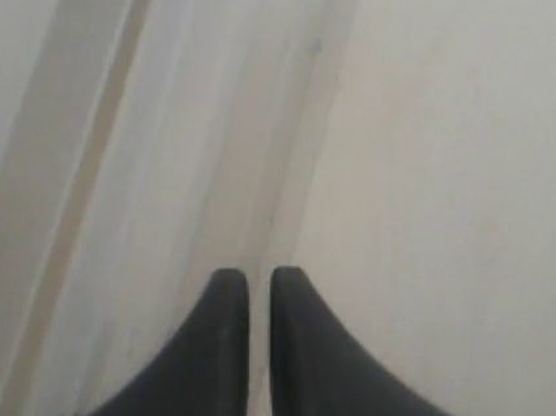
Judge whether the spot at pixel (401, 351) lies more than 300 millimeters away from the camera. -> nope
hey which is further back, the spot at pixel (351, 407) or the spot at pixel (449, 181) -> the spot at pixel (449, 181)
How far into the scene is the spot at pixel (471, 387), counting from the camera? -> 144 millimeters
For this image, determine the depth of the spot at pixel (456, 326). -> 148 millimeters
